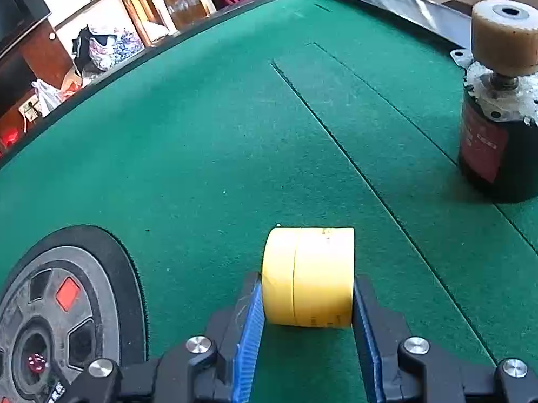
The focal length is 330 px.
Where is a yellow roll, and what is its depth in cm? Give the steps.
Pixel: (309, 276)
Endpoints: (306, 327), (308, 227)
Size in pixels = sqrt((308 - 306)^2 + (327 - 227)^2) = 100 px
True size ≈ 3.7 cm
Distance from the camera = focal length * true size / size in pixels = 330 * 3.7 / 100 = 12.2 cm
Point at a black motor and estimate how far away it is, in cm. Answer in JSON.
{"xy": [509, 143], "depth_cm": 12.1}
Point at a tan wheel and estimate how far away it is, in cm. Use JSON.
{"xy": [509, 38], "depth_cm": 9.5}
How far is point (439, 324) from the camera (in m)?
0.123
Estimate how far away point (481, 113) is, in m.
0.122
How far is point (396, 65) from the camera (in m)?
0.245
